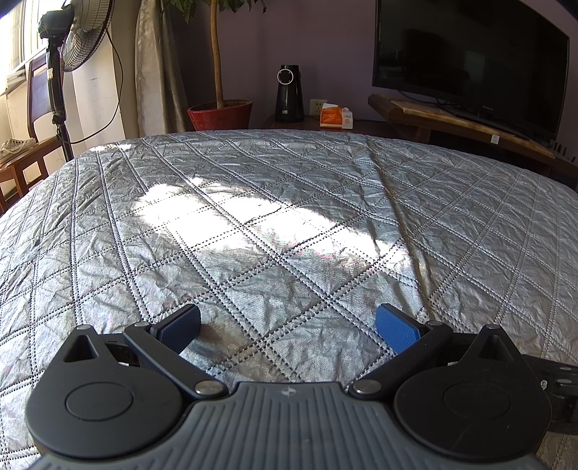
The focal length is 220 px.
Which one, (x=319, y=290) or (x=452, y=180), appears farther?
(x=452, y=180)

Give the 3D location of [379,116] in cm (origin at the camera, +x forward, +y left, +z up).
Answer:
(111.5, -46.2, 63.0)

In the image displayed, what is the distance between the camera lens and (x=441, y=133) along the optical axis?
778mm

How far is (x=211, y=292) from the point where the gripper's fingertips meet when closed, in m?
0.052

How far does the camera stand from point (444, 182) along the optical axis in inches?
11.36

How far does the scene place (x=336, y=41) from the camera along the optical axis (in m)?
0.936

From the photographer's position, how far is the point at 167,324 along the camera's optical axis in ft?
0.314

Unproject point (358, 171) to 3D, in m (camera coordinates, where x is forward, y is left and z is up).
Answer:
(0.295, -0.087, 0.086)

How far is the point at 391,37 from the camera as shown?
2.197ft

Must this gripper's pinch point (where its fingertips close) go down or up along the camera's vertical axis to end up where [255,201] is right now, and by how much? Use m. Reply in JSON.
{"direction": "up", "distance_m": 0.073}

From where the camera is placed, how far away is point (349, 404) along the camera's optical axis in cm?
5.2

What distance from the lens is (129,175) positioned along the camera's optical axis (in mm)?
300

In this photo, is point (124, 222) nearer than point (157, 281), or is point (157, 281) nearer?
point (157, 281)

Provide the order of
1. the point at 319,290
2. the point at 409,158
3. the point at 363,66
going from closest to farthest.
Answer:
the point at 319,290 → the point at 409,158 → the point at 363,66

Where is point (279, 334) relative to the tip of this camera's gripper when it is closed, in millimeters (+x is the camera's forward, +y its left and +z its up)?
(1, 4, -15)

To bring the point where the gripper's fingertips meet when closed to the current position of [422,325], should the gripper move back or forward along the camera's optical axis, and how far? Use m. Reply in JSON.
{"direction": "back", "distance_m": 0.037}

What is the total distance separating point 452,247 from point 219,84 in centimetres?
95.7

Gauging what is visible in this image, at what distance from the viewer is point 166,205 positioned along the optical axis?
0.236 meters

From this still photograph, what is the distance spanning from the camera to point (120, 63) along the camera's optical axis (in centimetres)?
65.5

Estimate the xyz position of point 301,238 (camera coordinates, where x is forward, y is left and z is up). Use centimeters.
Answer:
(19.6, -1.1, 0.3)

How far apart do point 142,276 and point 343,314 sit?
0.457 feet

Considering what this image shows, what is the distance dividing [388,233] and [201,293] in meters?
0.151

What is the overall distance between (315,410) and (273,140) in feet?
1.276

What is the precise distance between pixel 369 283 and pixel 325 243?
48 mm

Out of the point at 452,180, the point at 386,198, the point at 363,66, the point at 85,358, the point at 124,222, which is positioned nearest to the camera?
the point at 85,358

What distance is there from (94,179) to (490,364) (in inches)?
18.05

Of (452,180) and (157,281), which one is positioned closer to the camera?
(157,281)
